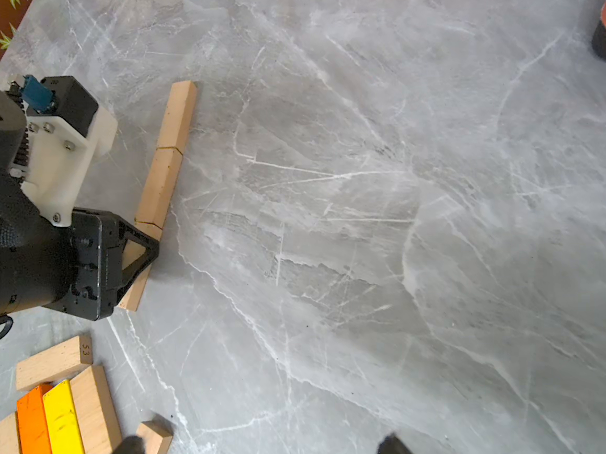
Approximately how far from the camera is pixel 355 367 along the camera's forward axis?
24.4 centimetres

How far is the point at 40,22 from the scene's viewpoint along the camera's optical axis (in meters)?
0.53

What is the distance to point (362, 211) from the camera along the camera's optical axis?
11.23 inches

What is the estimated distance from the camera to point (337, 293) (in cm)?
26.5

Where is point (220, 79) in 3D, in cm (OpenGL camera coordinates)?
(-9.0, 14.5, -37.8)

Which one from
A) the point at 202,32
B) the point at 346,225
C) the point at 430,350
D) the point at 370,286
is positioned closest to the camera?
the point at 430,350

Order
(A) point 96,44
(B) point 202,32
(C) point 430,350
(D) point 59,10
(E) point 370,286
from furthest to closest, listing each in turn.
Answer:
1. (D) point 59,10
2. (A) point 96,44
3. (B) point 202,32
4. (E) point 370,286
5. (C) point 430,350

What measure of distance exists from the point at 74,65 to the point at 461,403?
1.854 feet

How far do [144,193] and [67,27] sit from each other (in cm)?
35.4

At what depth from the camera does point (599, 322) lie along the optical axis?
0.23 meters

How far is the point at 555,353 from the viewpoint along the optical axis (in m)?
0.23

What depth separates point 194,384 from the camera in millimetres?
263

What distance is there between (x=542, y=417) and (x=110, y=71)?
52.7 cm

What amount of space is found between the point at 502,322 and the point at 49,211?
298mm

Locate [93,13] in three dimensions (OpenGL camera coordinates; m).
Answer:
(-0.303, 0.285, -0.493)

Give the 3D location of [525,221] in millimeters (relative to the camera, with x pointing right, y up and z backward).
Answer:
(146, 2, -258)

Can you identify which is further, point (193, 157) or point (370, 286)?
point (193, 157)

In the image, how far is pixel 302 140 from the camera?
12.76 inches

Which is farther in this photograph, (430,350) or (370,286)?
(370,286)

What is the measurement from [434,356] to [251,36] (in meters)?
0.34

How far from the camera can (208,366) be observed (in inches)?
10.47

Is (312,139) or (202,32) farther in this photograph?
(202,32)

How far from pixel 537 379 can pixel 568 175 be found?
12.8 centimetres
